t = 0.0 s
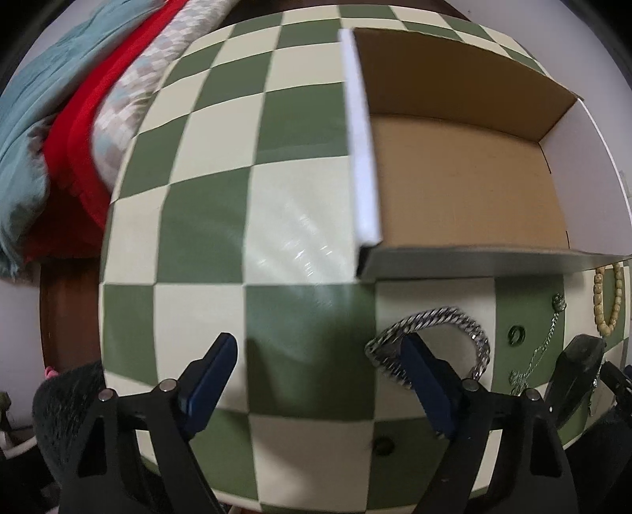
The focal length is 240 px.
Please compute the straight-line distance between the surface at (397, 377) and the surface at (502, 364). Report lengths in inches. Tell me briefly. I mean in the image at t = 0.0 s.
2.8 in
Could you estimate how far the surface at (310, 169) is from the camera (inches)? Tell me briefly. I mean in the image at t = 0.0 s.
I'd estimate 5.6 in.
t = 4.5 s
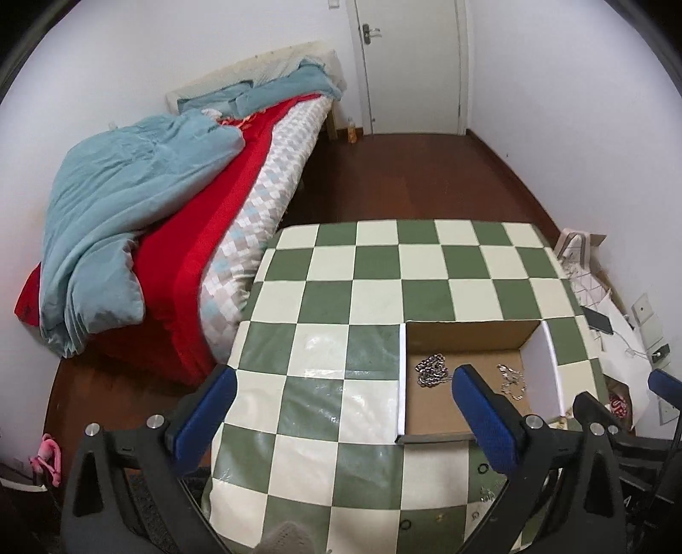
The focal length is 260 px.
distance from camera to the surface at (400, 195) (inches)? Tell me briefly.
52.4 in, roughly.
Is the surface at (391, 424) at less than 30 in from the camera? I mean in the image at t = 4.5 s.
Yes
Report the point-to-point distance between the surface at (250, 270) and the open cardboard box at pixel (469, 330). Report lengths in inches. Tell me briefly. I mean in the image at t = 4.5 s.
Estimated: 15.8 in.
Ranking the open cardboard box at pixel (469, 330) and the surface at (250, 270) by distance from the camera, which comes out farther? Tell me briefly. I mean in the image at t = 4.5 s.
The surface at (250, 270) is more distant.
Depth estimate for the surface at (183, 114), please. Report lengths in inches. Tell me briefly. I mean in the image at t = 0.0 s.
That's 6.8 in.
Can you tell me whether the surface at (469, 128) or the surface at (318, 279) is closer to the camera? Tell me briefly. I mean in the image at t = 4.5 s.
It looks like the surface at (318, 279) is nearer.
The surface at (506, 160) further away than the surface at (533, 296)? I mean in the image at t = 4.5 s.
Yes
